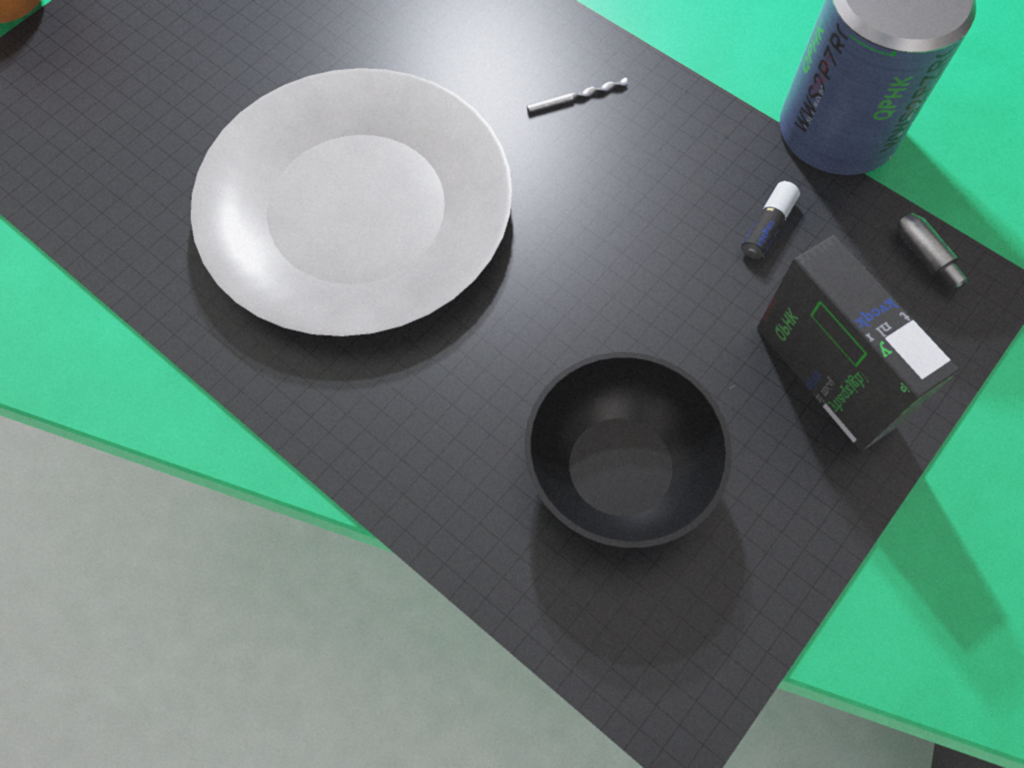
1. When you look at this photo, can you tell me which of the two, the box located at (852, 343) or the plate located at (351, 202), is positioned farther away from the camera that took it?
the plate
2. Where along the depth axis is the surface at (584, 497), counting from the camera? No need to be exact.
about 0.47 m
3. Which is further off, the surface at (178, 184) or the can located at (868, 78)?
the surface at (178, 184)
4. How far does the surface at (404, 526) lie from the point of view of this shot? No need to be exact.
about 0.46 m
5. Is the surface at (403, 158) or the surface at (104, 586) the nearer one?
the surface at (403, 158)
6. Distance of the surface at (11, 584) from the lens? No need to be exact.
about 1.30 m
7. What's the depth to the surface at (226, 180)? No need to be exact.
about 0.53 m
